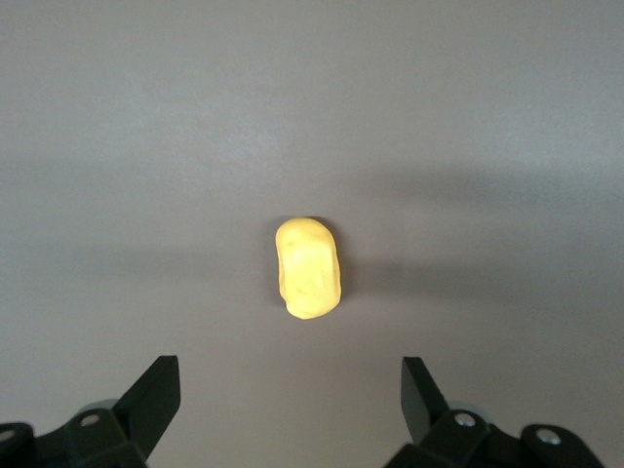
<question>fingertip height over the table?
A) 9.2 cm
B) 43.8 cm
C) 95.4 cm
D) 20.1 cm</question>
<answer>D</answer>
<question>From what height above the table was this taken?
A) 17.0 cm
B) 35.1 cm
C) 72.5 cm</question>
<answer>B</answer>
